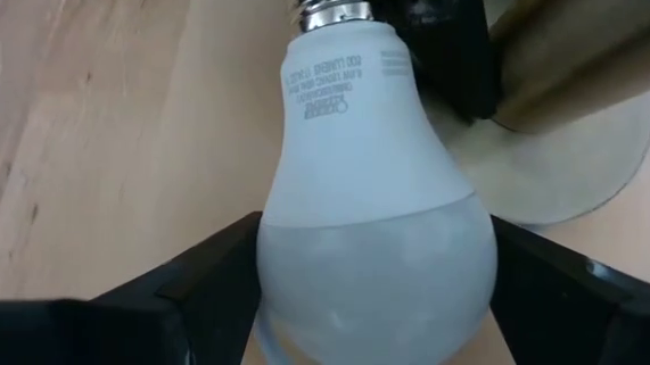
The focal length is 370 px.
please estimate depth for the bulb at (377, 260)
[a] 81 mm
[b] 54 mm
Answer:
[a] 81 mm
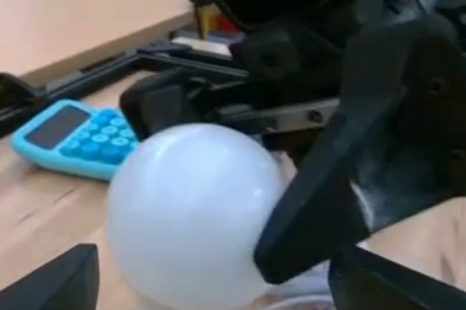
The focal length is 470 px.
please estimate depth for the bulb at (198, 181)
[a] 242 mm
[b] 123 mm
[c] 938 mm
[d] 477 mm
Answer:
[b] 123 mm
